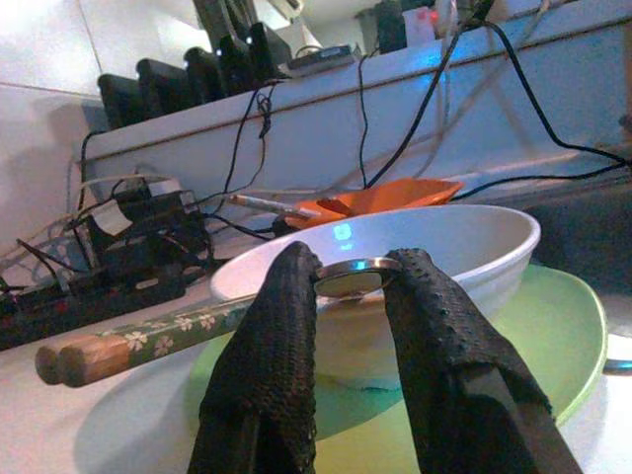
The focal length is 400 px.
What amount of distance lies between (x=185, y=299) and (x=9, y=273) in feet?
1.050

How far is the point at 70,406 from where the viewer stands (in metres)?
0.246

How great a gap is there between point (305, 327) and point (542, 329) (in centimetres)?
15.6

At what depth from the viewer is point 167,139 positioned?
674mm

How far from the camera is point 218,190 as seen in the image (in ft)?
2.232

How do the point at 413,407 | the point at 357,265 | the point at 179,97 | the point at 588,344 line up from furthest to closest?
the point at 179,97 > the point at 588,344 > the point at 357,265 > the point at 413,407

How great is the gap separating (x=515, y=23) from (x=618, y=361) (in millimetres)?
492

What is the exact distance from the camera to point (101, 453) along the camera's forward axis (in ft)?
0.633

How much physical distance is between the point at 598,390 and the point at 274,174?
21.64 inches

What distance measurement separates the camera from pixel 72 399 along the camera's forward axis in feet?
0.833

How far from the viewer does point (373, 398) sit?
16.6 centimetres

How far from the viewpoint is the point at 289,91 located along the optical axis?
0.598 metres

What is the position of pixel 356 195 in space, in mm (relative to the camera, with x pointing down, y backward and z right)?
(-50, -473, 45)

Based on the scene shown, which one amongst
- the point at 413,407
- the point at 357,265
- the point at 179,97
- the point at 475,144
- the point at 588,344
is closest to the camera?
the point at 413,407

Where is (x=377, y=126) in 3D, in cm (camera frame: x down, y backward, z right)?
(-16.3, -58.8, 8.7)

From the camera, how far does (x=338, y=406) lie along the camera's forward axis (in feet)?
0.551

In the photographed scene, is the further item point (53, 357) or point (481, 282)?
point (481, 282)

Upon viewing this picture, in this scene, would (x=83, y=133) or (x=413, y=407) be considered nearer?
(x=413, y=407)

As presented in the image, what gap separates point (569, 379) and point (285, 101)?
1.784 feet

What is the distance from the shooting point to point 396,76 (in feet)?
1.845

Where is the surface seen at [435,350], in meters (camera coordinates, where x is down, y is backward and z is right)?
(0.018, -0.063, 0.019)

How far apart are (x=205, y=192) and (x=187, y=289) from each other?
10.75 inches
